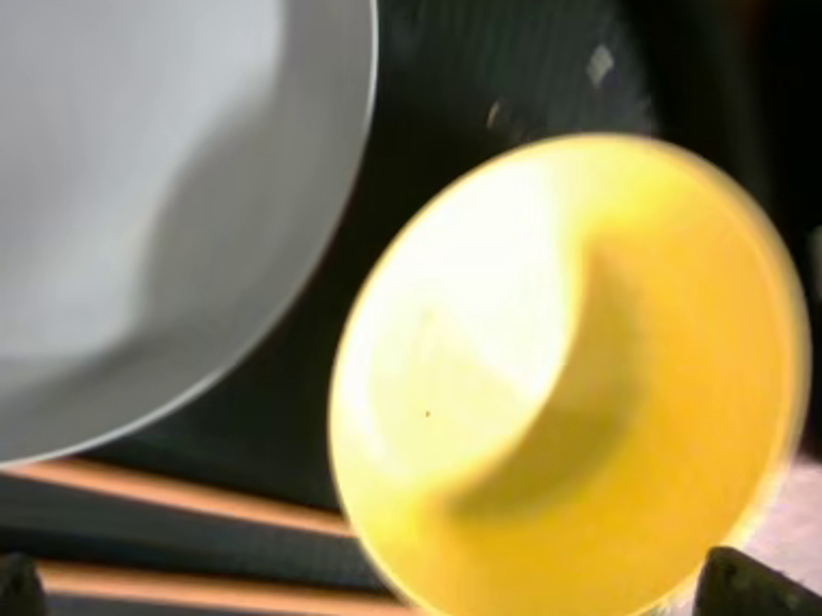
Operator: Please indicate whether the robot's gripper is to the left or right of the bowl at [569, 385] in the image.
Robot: left
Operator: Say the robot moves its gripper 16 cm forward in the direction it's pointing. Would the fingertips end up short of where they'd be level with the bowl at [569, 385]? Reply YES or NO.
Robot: NO
